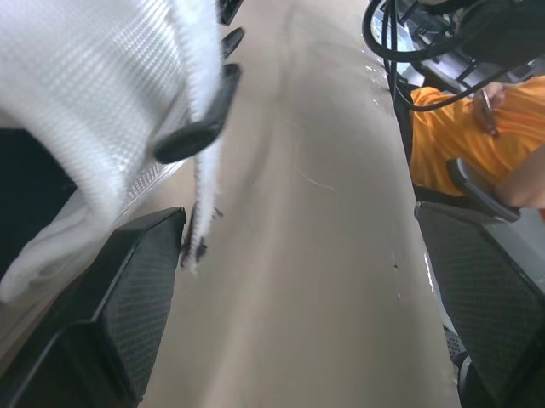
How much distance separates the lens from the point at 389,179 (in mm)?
227

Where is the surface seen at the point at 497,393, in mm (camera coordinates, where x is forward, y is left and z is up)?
(66, -44, -37)

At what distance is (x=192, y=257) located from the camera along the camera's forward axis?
0.396 feet

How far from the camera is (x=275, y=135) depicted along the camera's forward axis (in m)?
0.20

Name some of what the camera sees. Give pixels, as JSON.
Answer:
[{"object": "white strap", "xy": [102, 103]}]

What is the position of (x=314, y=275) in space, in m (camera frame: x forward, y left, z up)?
(0.150, -0.018, -0.032)

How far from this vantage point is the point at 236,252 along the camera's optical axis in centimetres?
13.9

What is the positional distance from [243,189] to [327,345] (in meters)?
0.08

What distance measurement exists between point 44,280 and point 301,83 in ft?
0.71

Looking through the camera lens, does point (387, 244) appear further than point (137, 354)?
Yes

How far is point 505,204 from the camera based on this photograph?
2.681 ft

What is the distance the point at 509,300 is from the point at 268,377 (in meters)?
0.08

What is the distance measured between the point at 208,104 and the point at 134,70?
1.9 cm

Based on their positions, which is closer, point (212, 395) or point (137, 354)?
point (137, 354)

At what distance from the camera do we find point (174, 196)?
138 mm

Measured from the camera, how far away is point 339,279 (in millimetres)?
155

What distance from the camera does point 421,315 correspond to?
16.4cm
